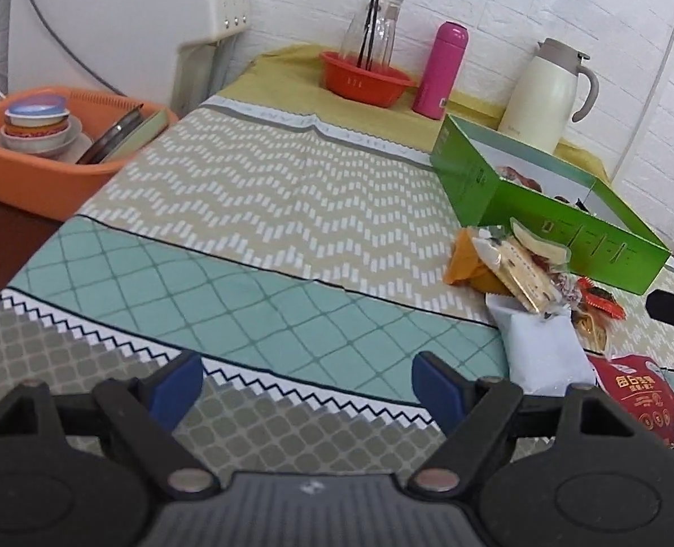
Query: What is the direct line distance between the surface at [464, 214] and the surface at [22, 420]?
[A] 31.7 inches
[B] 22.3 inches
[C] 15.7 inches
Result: C
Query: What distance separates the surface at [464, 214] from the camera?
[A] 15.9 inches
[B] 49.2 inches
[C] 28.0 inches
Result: A
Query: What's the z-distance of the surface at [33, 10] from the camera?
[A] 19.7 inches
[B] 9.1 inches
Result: A
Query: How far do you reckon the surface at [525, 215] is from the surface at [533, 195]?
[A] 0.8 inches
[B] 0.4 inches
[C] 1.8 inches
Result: A
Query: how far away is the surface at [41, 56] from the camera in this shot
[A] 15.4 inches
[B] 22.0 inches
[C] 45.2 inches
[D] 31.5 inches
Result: B
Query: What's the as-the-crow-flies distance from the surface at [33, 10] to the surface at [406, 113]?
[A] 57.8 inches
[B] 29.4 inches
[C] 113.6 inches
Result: B
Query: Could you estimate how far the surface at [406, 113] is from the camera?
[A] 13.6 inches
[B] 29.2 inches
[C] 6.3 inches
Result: B
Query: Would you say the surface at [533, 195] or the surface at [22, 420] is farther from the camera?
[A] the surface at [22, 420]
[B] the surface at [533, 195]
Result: B
